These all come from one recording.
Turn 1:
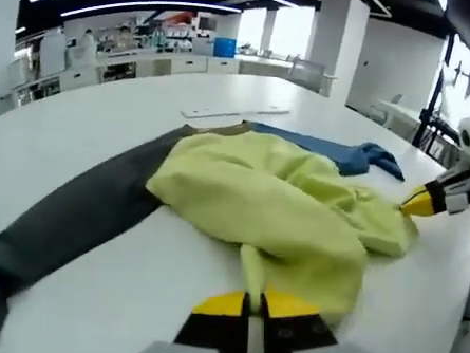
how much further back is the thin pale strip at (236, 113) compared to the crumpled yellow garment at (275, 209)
about 343 mm
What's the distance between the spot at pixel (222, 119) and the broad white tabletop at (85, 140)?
about 290 mm
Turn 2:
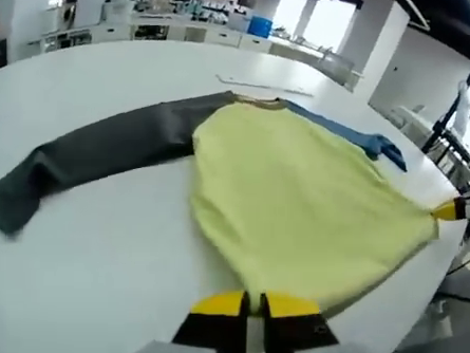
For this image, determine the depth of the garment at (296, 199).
about 227 mm
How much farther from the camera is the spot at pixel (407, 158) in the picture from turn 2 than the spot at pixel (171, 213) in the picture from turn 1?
285 mm
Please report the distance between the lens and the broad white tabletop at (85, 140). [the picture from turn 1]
about 345 mm
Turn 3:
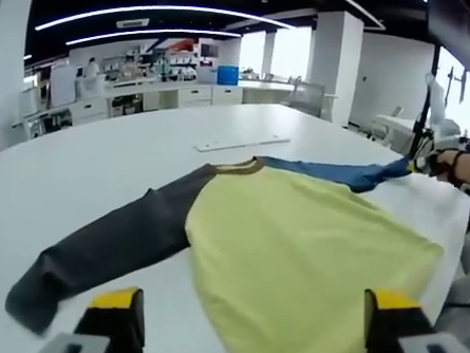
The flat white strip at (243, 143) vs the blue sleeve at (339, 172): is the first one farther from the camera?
yes
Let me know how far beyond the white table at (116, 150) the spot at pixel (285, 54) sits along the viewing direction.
about 4900 mm
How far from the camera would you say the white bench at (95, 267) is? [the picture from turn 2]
about 139 mm
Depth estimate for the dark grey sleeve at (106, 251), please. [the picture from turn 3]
about 241 mm
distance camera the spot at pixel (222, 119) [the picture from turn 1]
about 478 mm
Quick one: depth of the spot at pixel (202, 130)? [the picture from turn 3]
about 713 mm
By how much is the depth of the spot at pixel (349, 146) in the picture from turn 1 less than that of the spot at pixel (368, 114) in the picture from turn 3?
4037 mm
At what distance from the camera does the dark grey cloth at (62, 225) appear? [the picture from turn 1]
about 181 mm
